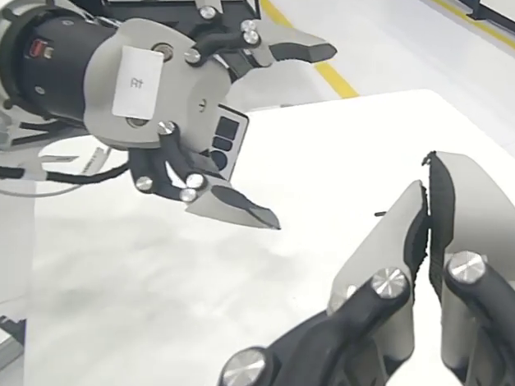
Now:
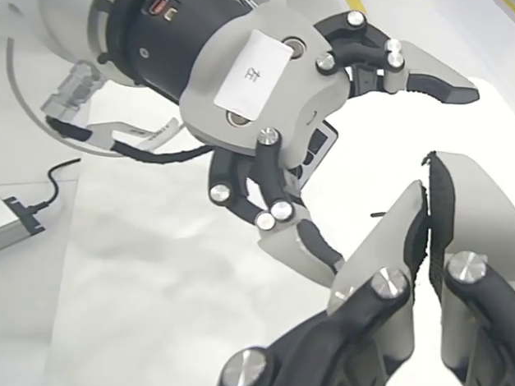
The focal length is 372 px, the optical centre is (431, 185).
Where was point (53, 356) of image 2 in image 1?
out of view
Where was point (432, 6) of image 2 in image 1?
[379, 31]
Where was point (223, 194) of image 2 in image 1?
moved
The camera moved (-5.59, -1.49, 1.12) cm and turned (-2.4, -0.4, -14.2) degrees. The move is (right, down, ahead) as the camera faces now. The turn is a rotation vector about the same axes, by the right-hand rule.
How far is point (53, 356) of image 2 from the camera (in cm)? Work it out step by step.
In image 1: out of view, so can't triangulate
Estimated depth ≈ 23.4 cm
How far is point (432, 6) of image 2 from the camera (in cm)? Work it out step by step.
In image 1: (379, 31)
Lens distortion: small
Without the rotation = (379, 31) rotated by (2.4, 0.4, 14.2) degrees = (423, 5)
Parallax in x = 423 - 432 = -9 px, too small to triangulate
Estimated depth ≈ 235.1 cm
